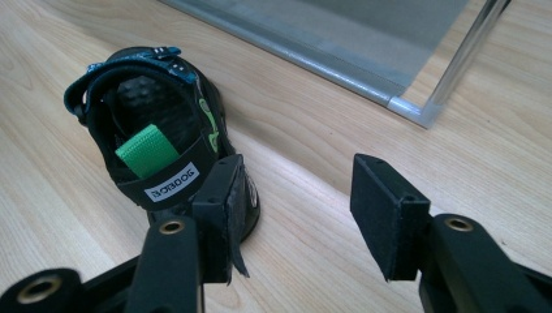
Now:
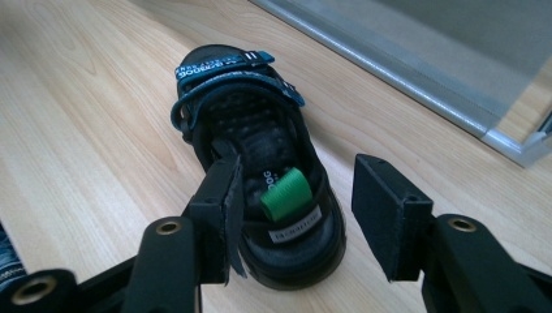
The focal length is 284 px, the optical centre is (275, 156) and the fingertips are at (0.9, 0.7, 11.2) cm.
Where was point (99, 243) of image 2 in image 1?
[26, 243]
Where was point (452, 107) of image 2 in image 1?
[360, 82]
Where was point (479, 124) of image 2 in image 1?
[384, 94]
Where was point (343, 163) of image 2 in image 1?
[261, 143]
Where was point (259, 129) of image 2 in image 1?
[177, 119]
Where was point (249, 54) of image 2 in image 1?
[158, 49]
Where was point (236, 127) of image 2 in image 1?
[156, 119]
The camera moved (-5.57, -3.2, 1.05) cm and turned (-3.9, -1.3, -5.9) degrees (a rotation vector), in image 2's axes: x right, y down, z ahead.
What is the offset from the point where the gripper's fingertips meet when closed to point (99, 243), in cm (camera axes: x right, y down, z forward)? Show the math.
Match in image 1: (26, 243)
Lens distortion: small
Corrected for the turn = (26, 243) rotated by (3.9, 1.3, 5.9) degrees = (34, 196)
Shift in x = 34 - 99 = -65 px
Pixels from centre = 34 - 275 = -241 px
Depth = (focal length × move right - pixels from centre × move ahead) / shift = (284 × (-5.57) - (-241) × 1.05) / (-65) = (-1581.88 - (-253.05)) / (-65) = -1328.83 / (-65) = 20.4 cm
Right of the camera = (x - centre x) × depth / focal length = (99 - 275) × 20.4 / 284 = -12.6 cm
Down from the camera = (y - centre y) × depth / focal length = (243 - 156) × 20.4 / 284 = 6.2 cm
From the fingertips = (right, down, depth) - fingertips = (-12.6, 6.2, 20.4) - (0.9, 0.7, 11.2) = (-13.5, 5.5, 9.2) cm
Between the fingers? no
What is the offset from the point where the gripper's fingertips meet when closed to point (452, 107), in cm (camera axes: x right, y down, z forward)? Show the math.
Match in image 1: (360, 82)
Lens distortion: small
Corrected for the turn = (360, 82) rotated by (3.9, 1.3, 5.9) degrees = (377, 70)
Shift in x = 377 - 452 = -75 px
Pixels from centre = 377 - 275 = 102 px
Depth = (focal length × move right - pixels from centre × move ahead) / shift = (284 × (-5.57) - 102 × 1.05) / (-75) = (-1581.88 - 107.1) / (-75) = -1688.98 / (-75) = 22.5 cm
Right of the camera = (x - centre x) × depth / focal length = (452 - 275) × 22.5 / 284 = 14.0 cm
Down from the camera = (y - centre y) × depth / focal length = (107 - 156) × 22.5 / 284 = -3.9 cm
From the fingertips = (right, down, depth) - fingertips = (14.0, -3.9, 22.5) - (0.9, 0.7, 11.2) = (13.1, -4.6, 11.3) cm
Between the fingers? no
